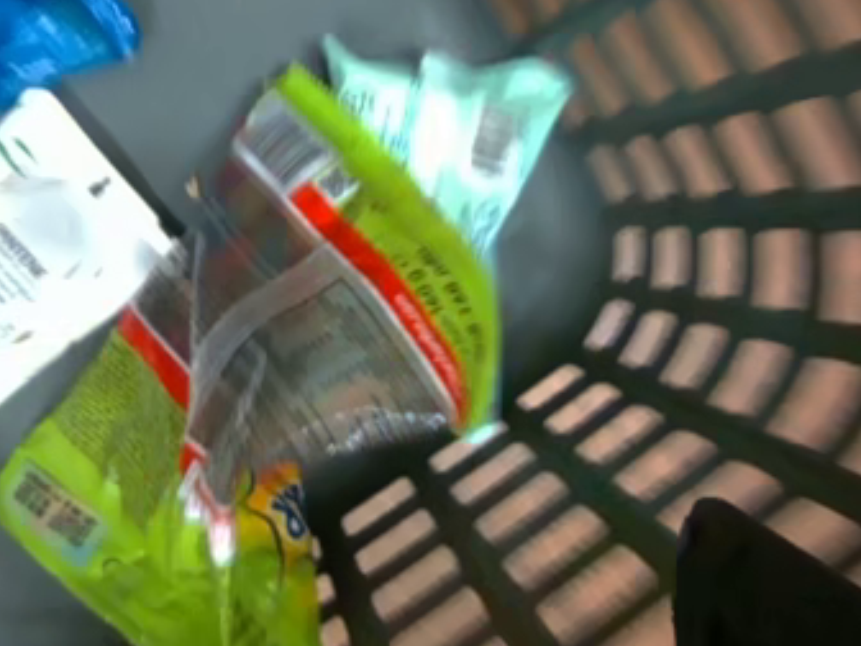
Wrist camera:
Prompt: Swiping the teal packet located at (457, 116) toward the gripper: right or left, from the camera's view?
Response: left

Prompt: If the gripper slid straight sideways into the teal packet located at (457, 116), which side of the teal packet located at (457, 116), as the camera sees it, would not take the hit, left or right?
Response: right

